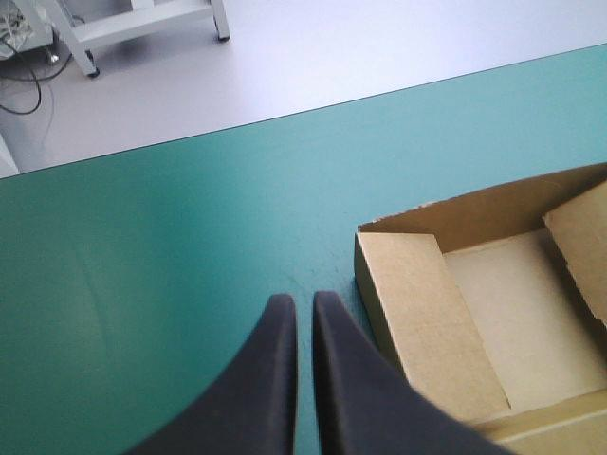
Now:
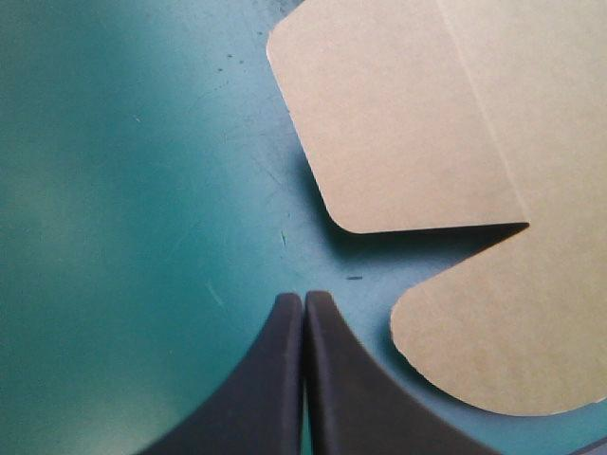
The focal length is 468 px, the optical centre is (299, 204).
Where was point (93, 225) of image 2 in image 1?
out of view
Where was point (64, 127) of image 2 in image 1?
out of view
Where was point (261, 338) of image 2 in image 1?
on the gripper
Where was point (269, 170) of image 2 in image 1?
out of view
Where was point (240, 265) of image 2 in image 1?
out of view
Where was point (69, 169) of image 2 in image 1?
out of view
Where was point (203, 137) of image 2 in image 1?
out of view
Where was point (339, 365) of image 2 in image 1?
on the gripper
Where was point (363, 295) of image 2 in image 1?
out of view
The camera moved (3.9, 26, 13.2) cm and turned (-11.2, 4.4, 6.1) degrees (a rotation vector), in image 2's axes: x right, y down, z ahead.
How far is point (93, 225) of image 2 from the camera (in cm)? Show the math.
In image 1: out of view, so can't triangulate
Depth by eye ~ 30.7 cm
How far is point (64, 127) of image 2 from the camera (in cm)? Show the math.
In image 1: out of view, so can't triangulate
Depth by eye ~ 33.5 cm
